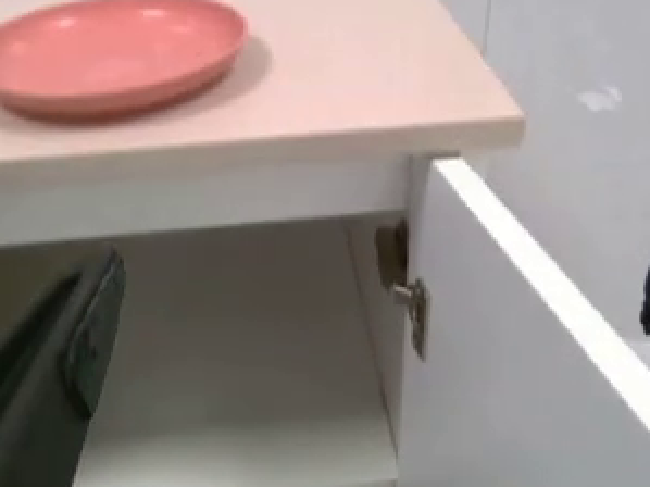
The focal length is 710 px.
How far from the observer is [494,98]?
1.223 feet

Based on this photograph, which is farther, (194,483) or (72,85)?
(194,483)

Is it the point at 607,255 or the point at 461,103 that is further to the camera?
the point at 607,255

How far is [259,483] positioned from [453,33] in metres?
0.395

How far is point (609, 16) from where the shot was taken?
969mm

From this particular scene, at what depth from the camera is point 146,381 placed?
2.286ft

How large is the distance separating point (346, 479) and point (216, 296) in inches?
10.80

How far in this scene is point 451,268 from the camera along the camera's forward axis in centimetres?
37.5

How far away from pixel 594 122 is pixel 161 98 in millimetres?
850

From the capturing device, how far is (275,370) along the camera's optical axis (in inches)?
27.50

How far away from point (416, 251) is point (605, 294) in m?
0.972

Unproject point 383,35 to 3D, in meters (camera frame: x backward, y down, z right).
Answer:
(-0.456, -0.131, 0.036)

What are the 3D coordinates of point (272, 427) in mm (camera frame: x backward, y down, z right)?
(-647, 170, -50)

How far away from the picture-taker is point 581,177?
112.9 cm

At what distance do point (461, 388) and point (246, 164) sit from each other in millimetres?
169

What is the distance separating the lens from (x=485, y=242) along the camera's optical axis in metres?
0.329

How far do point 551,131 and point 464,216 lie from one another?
2.602ft

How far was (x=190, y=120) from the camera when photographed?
1.227ft

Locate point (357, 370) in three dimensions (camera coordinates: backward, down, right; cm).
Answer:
(-69.3, 12.6, 3.0)

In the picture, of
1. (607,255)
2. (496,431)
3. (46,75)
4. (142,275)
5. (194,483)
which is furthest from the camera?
(607,255)

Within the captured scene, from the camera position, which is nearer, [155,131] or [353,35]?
[155,131]

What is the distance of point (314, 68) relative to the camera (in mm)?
420

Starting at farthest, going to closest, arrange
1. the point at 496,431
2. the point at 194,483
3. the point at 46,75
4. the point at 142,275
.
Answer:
the point at 142,275
the point at 194,483
the point at 46,75
the point at 496,431
